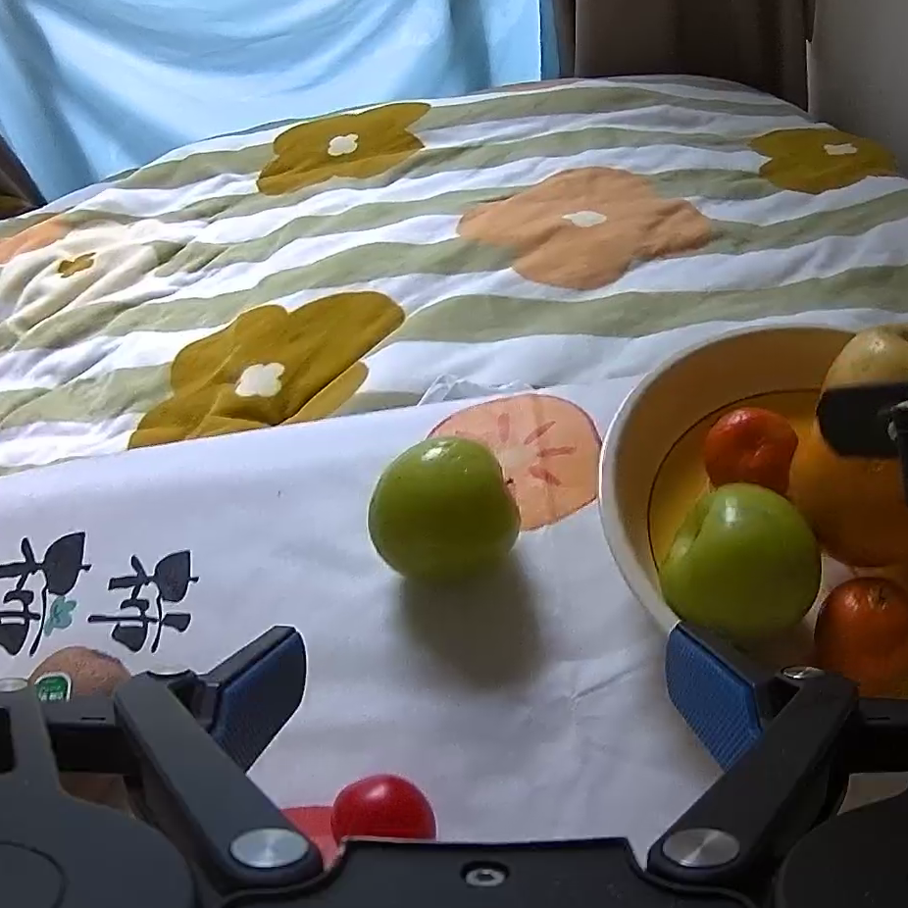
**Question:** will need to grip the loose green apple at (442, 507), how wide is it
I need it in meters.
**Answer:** 0.05 m.

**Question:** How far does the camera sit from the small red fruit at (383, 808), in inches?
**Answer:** 8 in.

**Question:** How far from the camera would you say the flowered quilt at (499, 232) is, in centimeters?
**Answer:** 82 cm.

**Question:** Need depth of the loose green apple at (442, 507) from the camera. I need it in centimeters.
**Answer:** 26 cm.

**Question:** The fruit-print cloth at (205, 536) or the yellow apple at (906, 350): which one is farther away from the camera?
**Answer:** The fruit-print cloth.

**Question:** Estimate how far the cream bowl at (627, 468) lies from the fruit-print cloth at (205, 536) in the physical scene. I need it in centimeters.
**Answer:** 19 cm.

